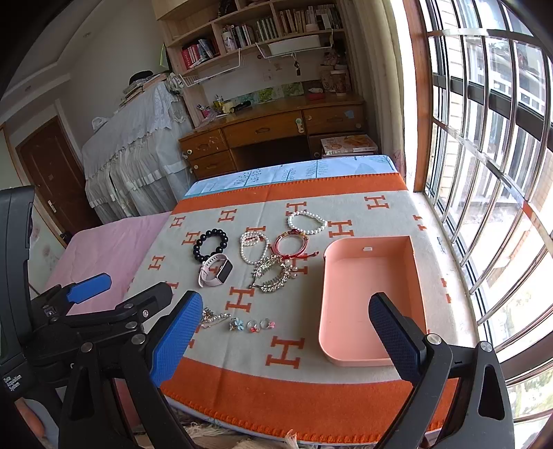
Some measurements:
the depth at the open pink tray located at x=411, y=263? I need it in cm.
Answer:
roughly 26.2 cm
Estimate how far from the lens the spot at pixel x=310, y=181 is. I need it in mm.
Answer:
roughly 531 mm
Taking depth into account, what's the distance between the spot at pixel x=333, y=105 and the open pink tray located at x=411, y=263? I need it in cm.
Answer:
roughly 102.0 cm
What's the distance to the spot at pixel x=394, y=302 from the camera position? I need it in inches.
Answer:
roughly 10.3 in
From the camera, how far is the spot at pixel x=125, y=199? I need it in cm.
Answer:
roughly 150.8 cm
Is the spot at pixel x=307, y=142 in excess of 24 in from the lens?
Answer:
yes
